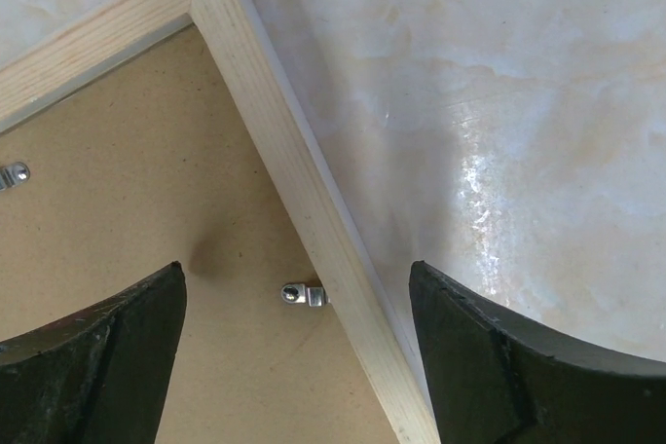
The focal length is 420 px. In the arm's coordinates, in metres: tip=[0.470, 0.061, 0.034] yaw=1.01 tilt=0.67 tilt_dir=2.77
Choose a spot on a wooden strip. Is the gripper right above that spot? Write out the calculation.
Wooden strip: at (306, 192)
Spot straight below the gripper: (300, 264)
Gap right in the image: about 0.003 m
Gap up in the image: about 0.029 m
Image right, in the arm's axes = (cos(yaw), sin(yaw)) = (cos(1.01), sin(1.01)) = (0.532, 0.847)
Image up, in the arm's axes = (-sin(yaw), cos(yaw)) = (-0.847, 0.532)
Move = gap right * image right + gap up * image up = 0.003 * (0.532, 0.847) + 0.029 * (-0.847, 0.532) = (-0.023, 0.018) m
Target = tip + move = (0.470, 0.061) + (-0.023, 0.018) = (0.447, 0.079) m
Distance to move = sqrt((-0.023)^2 + 0.018^2) = 0.029 m
Lined up (within 0.02 m)? 0.029 >= 0.02, so no
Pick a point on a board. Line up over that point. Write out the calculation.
Board: at (139, 230)
Spot straight below the gripper: (300, 264)
Gap right in the image: about -0.062 m
Gap up in the image: about 0.011 m
Image right, in the arm's axes = (cos(yaw), sin(yaw)) = (cos(1.01), sin(1.01)) = (0.532, 0.847)
Image up, in the arm's axes = (-sin(yaw), cos(yaw)) = (-0.847, 0.532)
Move = gap right * image right + gap up * image up = -0.062 * (0.532, 0.847) + 0.011 * (-0.847, 0.532) = (-0.042, -0.047) m
Target = tip + move = (0.470, 0.061) + (-0.042, -0.047) = (0.428, 0.014) m
Distance to move = sqrt((-0.042)^2 + (-0.047)^2) = 0.063 m
Lined up already (within 0.02 m)? 0.063 >= 0.02, so no
